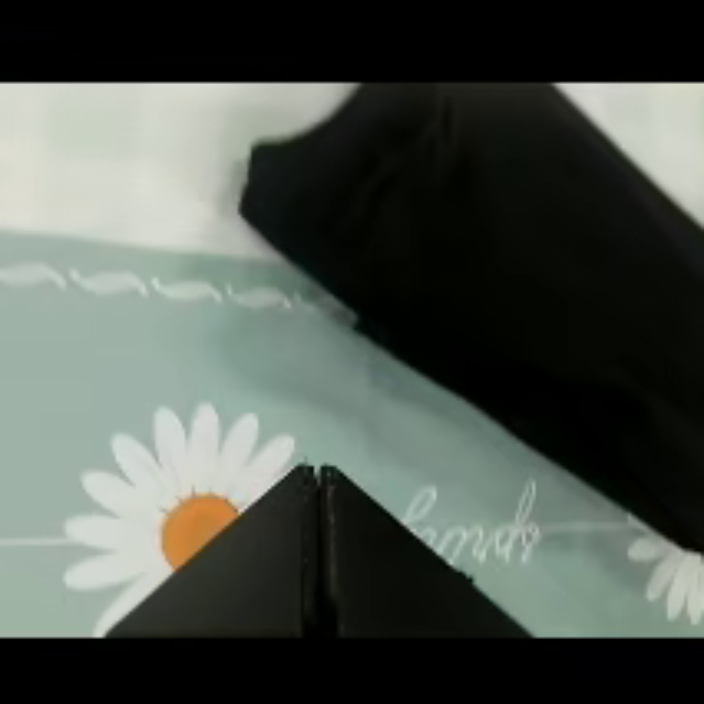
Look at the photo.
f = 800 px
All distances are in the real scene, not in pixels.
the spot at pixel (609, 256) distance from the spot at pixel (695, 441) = 13 cm
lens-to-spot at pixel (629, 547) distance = 46 cm
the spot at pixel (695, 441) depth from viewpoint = 49 cm
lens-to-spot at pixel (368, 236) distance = 40 cm
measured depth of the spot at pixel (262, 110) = 39 cm
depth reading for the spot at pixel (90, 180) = 35 cm
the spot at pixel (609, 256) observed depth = 47 cm
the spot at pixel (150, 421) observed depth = 35 cm
